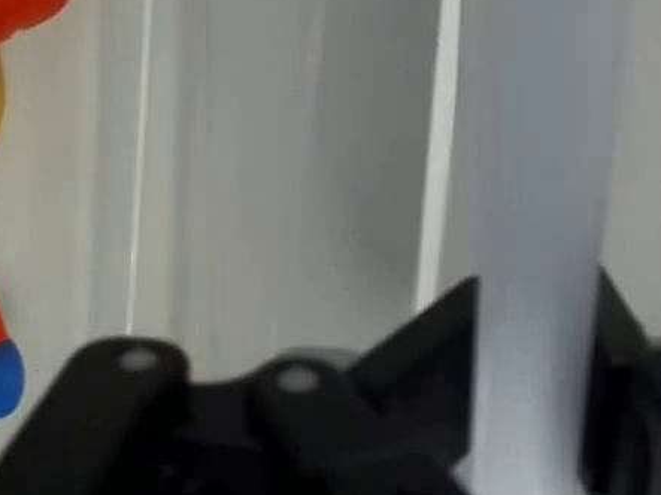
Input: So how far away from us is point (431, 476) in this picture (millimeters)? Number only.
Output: 102
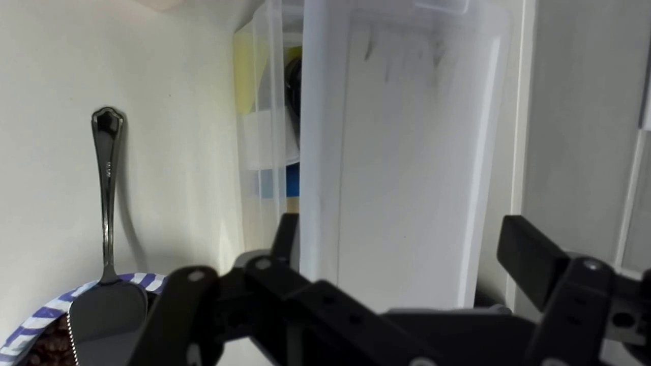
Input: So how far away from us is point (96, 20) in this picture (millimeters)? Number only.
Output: 246
